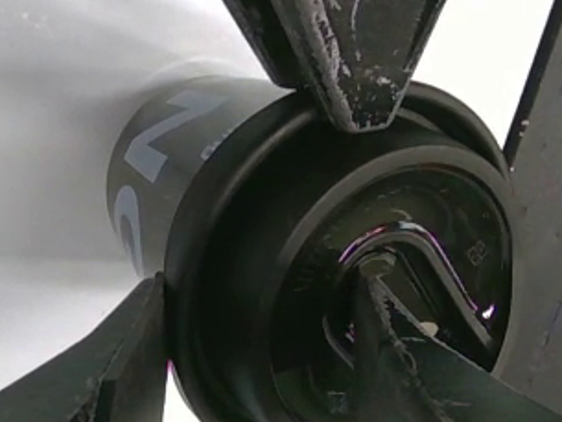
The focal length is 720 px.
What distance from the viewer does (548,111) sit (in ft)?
0.97

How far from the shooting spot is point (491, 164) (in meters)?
0.15

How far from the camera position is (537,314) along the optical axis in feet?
1.09

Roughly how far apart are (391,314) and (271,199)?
29mm

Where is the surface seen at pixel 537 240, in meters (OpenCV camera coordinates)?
(0.112, 0.013, 0.318)

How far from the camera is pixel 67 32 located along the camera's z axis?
0.20m

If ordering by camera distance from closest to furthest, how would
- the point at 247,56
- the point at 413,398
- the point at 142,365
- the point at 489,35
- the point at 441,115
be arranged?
the point at 413,398
the point at 142,365
the point at 441,115
the point at 247,56
the point at 489,35

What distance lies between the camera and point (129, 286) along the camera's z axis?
0.766ft

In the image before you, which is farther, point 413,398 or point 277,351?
point 277,351

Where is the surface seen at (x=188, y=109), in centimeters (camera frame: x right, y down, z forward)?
(-2.3, -2.5, 17.7)

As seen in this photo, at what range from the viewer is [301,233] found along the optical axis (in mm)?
126

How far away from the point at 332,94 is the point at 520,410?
0.06 meters

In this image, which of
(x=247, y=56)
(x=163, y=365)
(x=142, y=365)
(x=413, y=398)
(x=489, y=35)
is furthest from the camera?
(x=489, y=35)

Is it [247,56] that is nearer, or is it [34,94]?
[34,94]

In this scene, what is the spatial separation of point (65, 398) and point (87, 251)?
0.468 feet

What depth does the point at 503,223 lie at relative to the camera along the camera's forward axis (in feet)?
0.50

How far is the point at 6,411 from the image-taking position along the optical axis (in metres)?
0.08

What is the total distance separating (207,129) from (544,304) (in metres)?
0.23

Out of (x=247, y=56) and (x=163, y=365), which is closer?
(x=163, y=365)

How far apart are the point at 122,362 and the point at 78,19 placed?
0.430 ft

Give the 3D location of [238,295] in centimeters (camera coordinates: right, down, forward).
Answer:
(-0.8, 1.5, 12.9)

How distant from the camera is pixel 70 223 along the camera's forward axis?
8.57 inches

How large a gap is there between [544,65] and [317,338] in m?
0.20
